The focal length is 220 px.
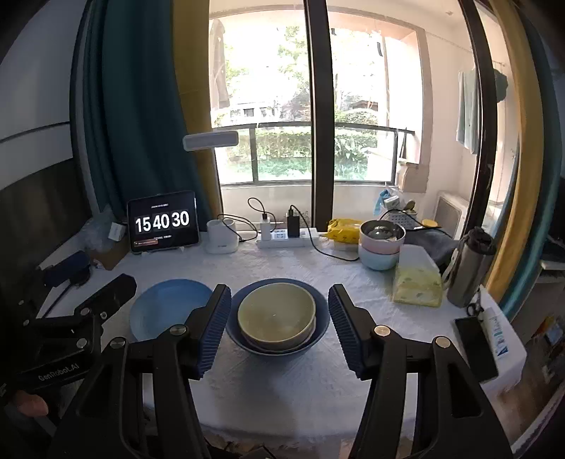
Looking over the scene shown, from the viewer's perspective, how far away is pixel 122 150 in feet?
1.823

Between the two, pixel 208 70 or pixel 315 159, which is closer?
pixel 208 70

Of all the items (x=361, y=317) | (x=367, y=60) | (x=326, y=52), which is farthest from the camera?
(x=367, y=60)

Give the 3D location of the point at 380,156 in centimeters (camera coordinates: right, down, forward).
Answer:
(110.2, -81.3, 208.9)

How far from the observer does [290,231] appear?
0.649 m

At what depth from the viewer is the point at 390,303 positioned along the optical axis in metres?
0.410

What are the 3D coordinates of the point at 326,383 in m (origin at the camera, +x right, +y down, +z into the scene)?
(0.072, 0.238, 0.272)

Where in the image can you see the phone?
(475, 348)

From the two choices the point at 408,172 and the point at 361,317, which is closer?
the point at 361,317

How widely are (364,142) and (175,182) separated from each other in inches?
78.42

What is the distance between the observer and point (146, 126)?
543mm

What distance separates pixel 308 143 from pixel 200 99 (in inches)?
65.05

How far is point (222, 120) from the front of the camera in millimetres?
1875

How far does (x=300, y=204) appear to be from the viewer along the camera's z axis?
2145 mm

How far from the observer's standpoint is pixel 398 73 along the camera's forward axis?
1.600 m

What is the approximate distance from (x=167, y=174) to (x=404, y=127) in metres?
2.351

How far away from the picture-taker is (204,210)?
683mm

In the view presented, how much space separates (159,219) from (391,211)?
0.710m

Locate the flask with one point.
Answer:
(468, 268)
